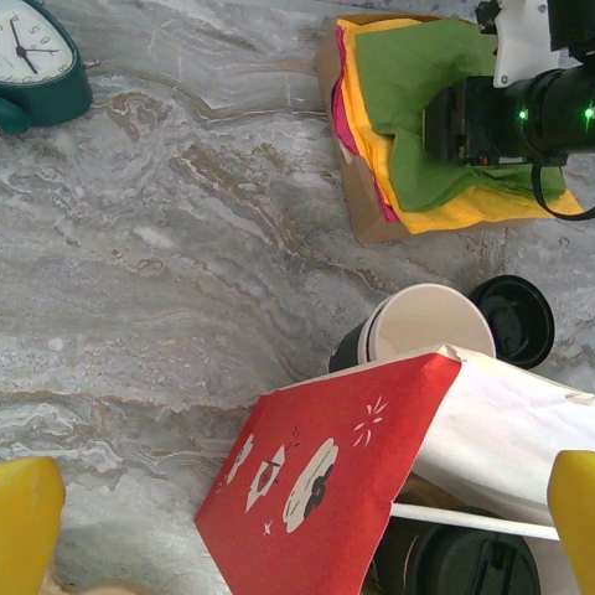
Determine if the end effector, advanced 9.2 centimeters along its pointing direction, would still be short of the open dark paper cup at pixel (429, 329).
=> yes
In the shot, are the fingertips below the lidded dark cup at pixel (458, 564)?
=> no
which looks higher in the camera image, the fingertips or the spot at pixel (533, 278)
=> the spot at pixel (533, 278)
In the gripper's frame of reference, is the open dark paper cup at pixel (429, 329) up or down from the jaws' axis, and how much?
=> down: 8.8 centimeters
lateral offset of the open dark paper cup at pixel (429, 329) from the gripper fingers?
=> right: 8.5 centimeters
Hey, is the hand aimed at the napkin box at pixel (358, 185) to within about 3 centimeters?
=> no
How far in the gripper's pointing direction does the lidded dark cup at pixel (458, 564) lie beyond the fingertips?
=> 12.1 centimeters
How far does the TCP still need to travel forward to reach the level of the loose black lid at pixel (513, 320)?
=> 35.1 centimeters
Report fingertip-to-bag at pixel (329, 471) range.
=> 10.0 centimeters
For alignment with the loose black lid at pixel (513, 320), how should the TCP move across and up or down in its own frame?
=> right: 20.7 centimeters; down: 15.1 centimeters
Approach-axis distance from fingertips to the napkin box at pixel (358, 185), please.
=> 36.7 centimeters
